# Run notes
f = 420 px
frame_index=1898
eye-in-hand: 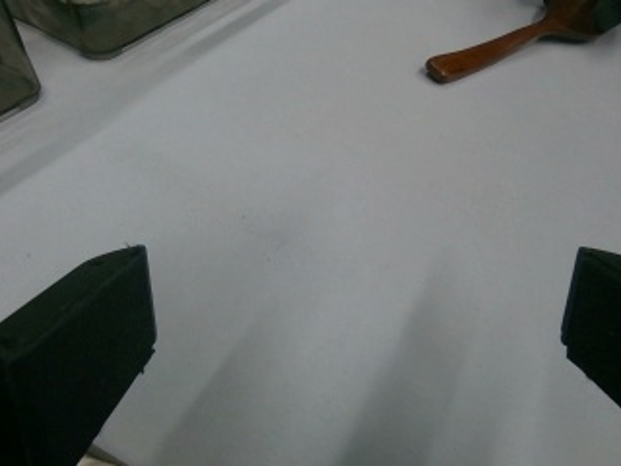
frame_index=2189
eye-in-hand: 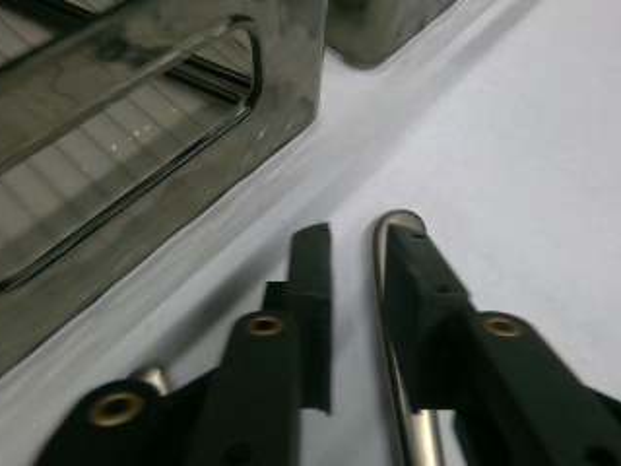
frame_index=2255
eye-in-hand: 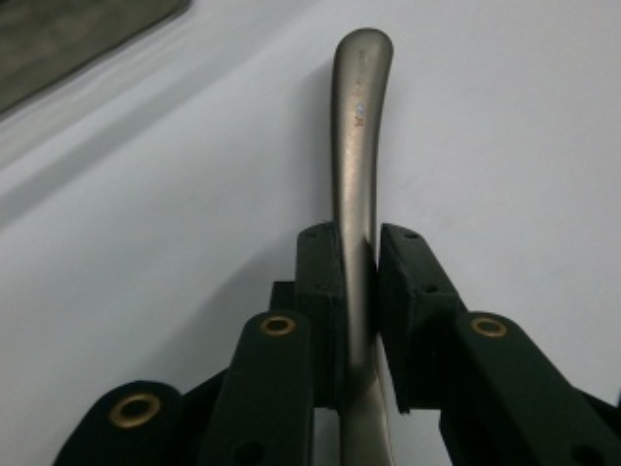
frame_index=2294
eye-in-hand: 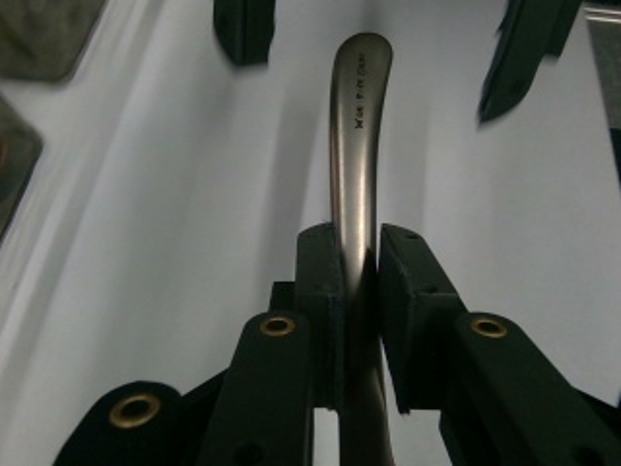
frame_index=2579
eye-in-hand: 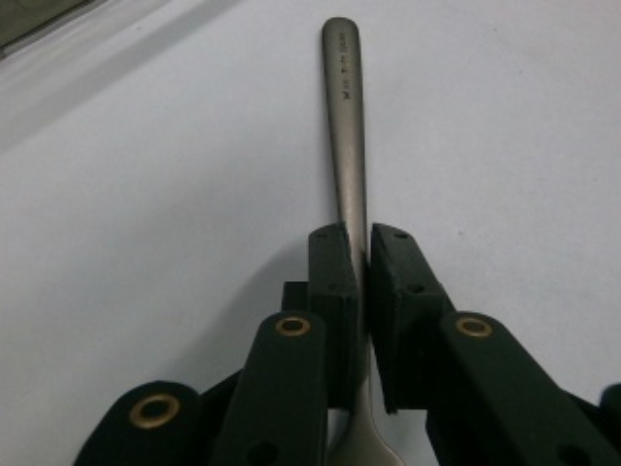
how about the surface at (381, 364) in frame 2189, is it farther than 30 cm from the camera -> no
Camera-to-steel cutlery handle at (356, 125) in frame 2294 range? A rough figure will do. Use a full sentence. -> Along the camera's viewing axis, the steel cutlery handle at (356, 125) in frame 2294 is 10 cm out.
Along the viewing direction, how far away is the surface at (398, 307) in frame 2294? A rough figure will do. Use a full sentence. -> Looking through the camera, the surface at (398, 307) in frame 2294 is about 8 cm away.
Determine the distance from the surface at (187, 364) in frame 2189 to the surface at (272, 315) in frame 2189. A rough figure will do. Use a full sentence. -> A string stretched from the surface at (187, 364) in frame 2189 to the surface at (272, 315) in frame 2189 would measure 6 cm.
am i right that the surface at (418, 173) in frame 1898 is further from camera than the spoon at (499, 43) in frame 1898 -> no
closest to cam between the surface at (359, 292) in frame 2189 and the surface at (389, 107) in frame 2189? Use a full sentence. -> Between the surface at (359, 292) in frame 2189 and the surface at (389, 107) in frame 2189, the one that comes first in depth is the surface at (359, 292) in frame 2189.
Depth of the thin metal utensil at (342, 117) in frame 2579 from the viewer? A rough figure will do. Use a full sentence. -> Looking through the camera, the thin metal utensil at (342, 117) in frame 2579 is about 13 cm away.
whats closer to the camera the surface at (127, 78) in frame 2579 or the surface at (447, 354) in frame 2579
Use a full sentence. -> Of the two, the surface at (127, 78) in frame 2579 and the surface at (447, 354) in frame 2579, the one nearest the camera is the surface at (447, 354) in frame 2579.
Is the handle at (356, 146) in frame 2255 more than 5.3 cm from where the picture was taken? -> yes
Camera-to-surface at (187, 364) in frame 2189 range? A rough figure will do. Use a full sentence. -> The camera is separated from the surface at (187, 364) in frame 2189 by 12 cm.
